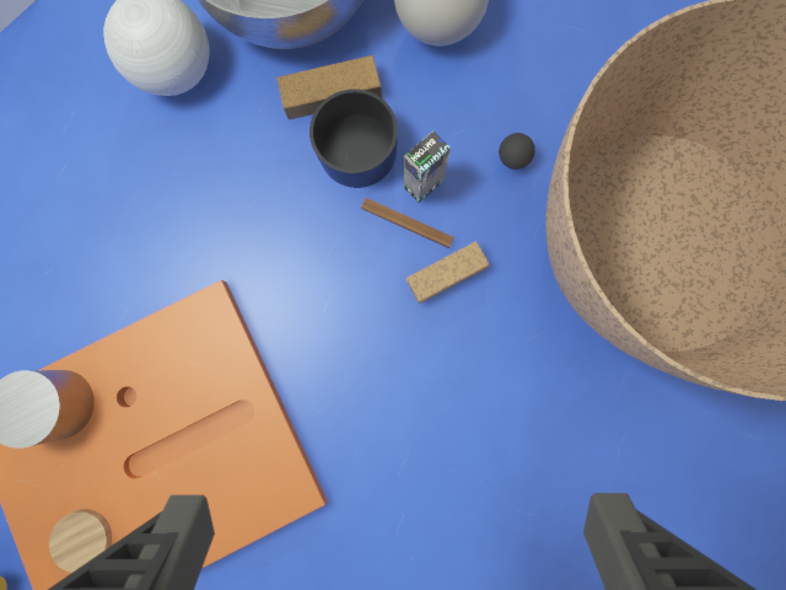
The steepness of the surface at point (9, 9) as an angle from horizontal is 90°.
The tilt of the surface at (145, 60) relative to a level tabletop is 51°.
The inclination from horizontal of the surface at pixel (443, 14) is 60°.
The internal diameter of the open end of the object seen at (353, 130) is 2 in.
